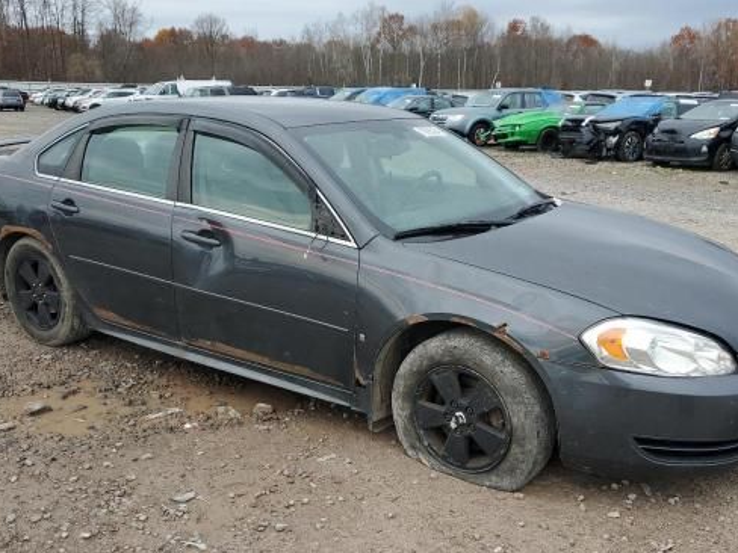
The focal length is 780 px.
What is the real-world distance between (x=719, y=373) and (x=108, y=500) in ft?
8.22

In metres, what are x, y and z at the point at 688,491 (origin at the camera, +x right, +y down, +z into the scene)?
(1.35, 0.91, 3.26)

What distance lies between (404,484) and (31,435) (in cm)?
188

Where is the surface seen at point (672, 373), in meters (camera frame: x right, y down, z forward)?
(1.15, 0.37, 2.92)

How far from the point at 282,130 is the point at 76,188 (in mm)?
1444

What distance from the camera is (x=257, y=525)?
306 cm

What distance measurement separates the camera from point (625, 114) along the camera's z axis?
17.7 meters

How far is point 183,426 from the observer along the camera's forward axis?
3.91 meters

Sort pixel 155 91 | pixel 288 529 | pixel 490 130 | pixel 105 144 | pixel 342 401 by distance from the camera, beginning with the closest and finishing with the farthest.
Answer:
1. pixel 288 529
2. pixel 342 401
3. pixel 105 144
4. pixel 490 130
5. pixel 155 91

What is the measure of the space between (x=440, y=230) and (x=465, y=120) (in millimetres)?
17767

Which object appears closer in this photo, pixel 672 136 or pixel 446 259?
pixel 446 259

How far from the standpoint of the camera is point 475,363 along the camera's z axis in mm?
3159

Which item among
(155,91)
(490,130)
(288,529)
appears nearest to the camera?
(288,529)

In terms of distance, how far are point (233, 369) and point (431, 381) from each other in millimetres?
1143

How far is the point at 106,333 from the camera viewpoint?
4552 mm

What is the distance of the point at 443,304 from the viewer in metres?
3.21

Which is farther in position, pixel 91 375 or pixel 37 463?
pixel 91 375

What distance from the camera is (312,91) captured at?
1511 inches

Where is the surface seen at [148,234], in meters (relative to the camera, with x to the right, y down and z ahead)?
(-1.15, -0.22, 4.07)

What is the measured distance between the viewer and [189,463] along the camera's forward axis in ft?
11.7

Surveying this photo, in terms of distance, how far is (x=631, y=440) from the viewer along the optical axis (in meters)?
2.95

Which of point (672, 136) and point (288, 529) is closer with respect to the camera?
point (288, 529)

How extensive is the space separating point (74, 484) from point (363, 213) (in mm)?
1730
